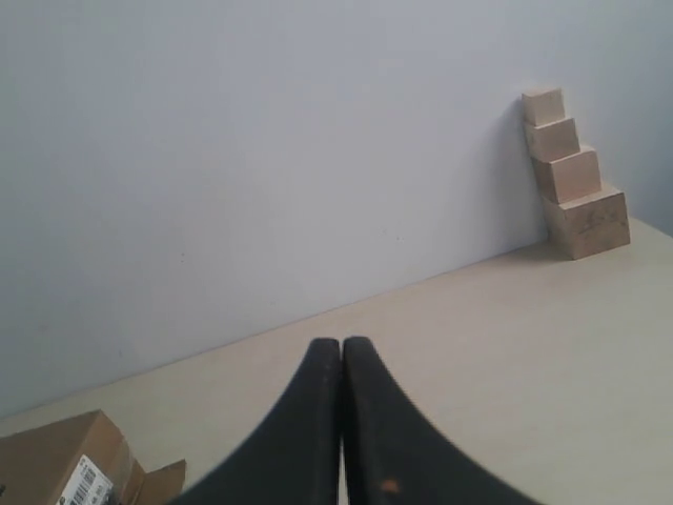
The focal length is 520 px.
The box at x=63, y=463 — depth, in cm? 49.0 centimetres
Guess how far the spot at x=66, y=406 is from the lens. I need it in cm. 80.4 centimetres
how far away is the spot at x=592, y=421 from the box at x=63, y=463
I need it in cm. 48.8 centimetres
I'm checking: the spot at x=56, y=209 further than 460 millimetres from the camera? yep
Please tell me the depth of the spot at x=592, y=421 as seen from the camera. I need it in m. 0.471 metres
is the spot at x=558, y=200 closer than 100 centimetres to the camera yep
